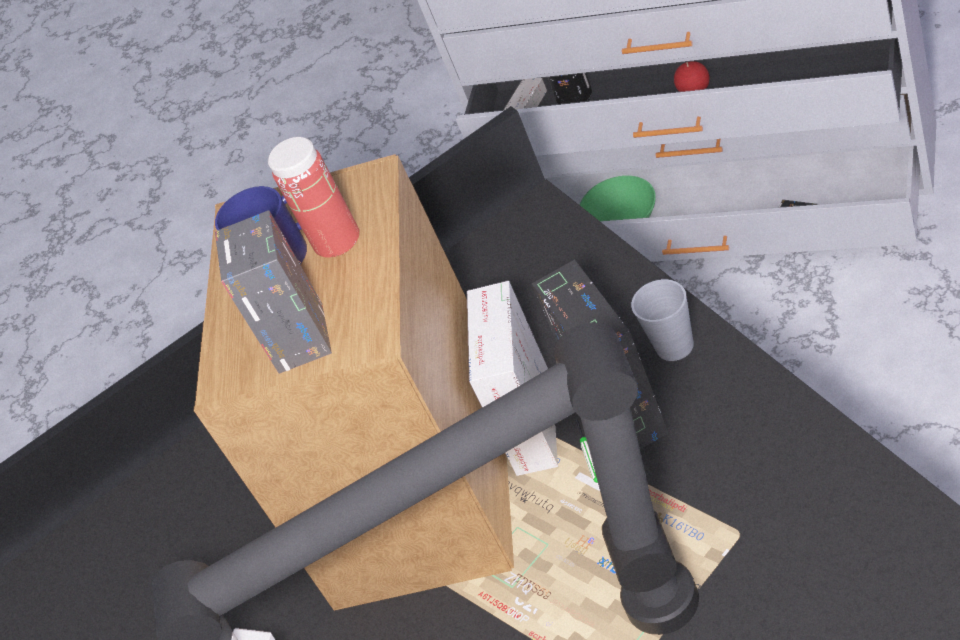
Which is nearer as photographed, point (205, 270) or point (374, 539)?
point (374, 539)

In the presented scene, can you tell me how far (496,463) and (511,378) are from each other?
154 mm

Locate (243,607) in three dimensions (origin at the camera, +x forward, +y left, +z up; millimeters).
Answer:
(2246, 321, -391)

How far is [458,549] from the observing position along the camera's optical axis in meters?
2.106

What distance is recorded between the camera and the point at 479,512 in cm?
205.2

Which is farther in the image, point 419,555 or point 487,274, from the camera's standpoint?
point 487,274

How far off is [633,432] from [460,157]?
0.878 metres

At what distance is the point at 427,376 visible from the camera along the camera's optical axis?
194.6 cm

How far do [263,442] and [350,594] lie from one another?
0.327m

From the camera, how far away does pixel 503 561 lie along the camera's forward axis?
2.129 metres

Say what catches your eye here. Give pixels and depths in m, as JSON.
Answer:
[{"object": "box", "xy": [272, 292], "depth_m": 1.803}, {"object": "screwdriver", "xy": [587, 453], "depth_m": 2.220}]

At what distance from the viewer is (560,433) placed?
7.459ft

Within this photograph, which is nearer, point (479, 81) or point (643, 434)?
point (643, 434)

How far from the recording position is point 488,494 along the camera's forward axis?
210.6 centimetres

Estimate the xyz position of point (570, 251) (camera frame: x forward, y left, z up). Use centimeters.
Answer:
(250.4, -13.7, 10.4)

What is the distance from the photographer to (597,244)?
8.189 ft

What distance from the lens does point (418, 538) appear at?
6.843 feet

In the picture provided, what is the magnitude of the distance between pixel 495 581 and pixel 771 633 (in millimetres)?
372
